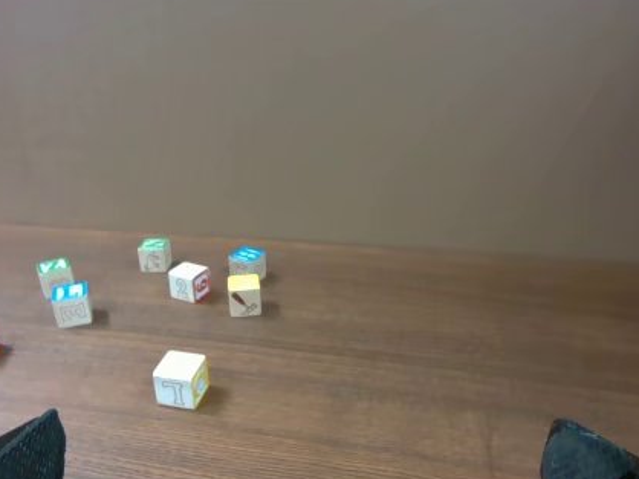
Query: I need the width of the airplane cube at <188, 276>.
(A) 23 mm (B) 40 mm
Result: (B) 40 mm
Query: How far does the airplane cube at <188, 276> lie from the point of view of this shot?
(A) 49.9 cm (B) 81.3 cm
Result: (A) 49.9 cm
